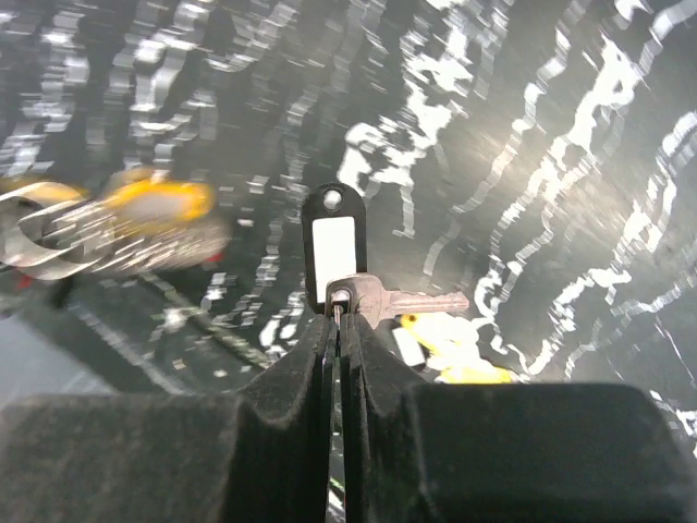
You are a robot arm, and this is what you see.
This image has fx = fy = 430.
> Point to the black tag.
(332, 243)
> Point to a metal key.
(405, 300)
